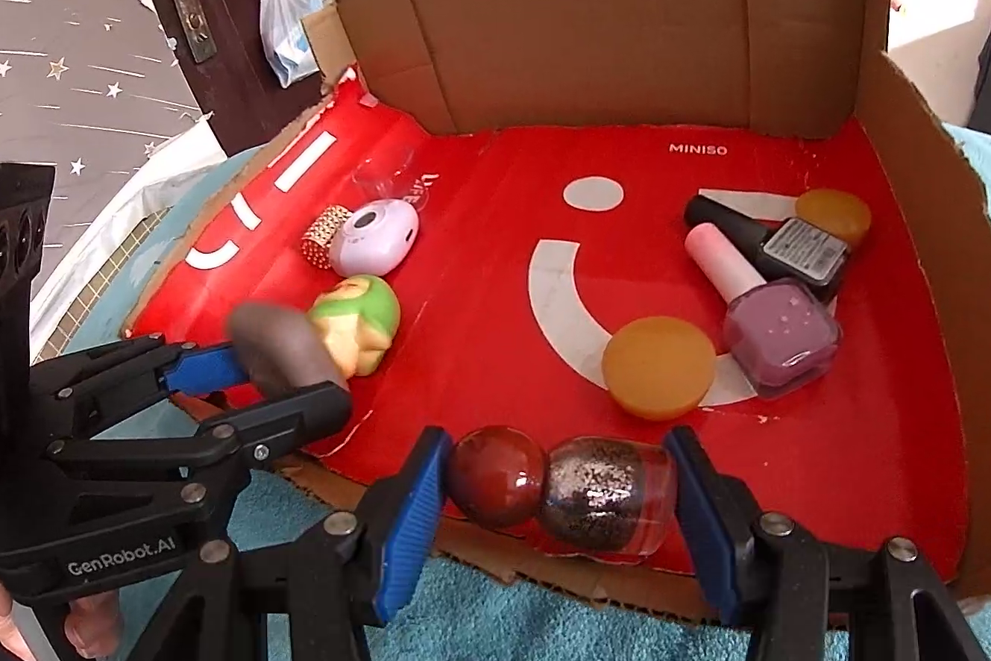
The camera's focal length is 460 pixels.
(1) If the pink polish bottle located at [779, 331] is the target, which direction of camera turn would worsen the aim, right or left?
[1] left
[2] right
Solution: [1]
(2) Tapping the pink polish bottle located at [779, 331] on its left side as the camera sees it: will that move the pink polish bottle located at [779, 331] away from the glitter nail-polish bottle located at [563, 496]?
[1] yes
[2] no
Solution: [1]
(3) First claim: the amber disc is not nearer the camera than the glitter nail-polish bottle located at [563, 496]. Second claim: the glitter nail-polish bottle located at [563, 496] is not nearer the camera than the amber disc. Which is accurate, the second claim or the first claim?
[1] the first claim
[2] the second claim
Solution: [1]
(4) In a camera coordinate system whose z axis points into the scene, would the amber disc sit at a higher z than the glitter nail-polish bottle located at [563, 496]?
[1] no
[2] yes
Solution: [2]
(5) To get the amber disc out of the picture by the shortest sideways route, do I slide it right or left?
[1] right
[2] left
Solution: [1]
